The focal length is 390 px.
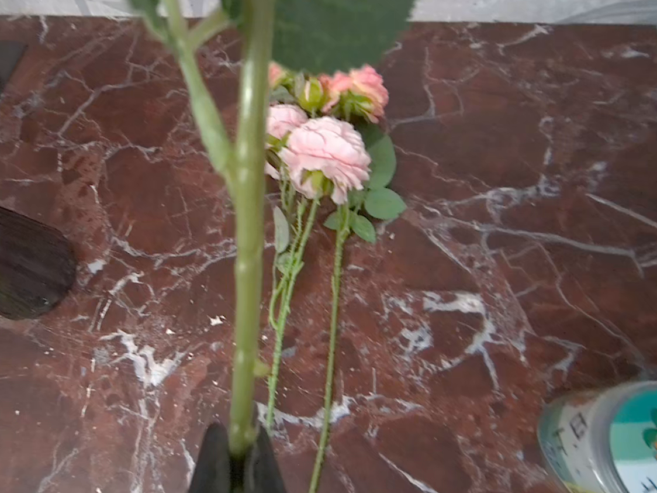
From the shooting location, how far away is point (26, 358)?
372 millimetres

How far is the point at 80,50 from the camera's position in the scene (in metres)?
0.514

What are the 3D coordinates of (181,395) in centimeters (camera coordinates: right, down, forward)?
(-14.4, 13.4, 37.0)

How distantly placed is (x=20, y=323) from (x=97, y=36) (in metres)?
0.410

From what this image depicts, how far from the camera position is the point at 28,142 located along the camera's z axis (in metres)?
0.460

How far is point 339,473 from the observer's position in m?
0.359

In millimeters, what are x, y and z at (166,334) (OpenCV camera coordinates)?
(-168, 85, 388)

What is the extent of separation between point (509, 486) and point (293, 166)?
29.1cm

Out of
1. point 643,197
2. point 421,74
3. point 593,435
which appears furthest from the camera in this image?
point 421,74

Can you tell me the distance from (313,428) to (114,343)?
0.214 m

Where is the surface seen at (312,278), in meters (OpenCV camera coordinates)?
(-0.020, 0.029, 0.412)

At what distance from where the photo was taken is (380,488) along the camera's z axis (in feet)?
1.173

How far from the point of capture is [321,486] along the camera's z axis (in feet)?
1.163

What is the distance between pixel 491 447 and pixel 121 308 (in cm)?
35.8

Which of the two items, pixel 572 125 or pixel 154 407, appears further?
pixel 572 125

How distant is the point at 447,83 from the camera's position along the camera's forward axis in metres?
0.492

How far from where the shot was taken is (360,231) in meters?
0.422

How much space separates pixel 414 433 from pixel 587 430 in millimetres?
116

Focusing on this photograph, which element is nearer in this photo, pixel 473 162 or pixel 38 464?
pixel 38 464

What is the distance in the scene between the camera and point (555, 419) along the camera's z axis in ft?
1.171

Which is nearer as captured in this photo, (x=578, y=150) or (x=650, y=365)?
(x=650, y=365)

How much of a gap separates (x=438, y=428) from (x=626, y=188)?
0.282 metres

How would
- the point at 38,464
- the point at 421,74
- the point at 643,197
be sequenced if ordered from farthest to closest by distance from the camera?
the point at 421,74
the point at 643,197
the point at 38,464
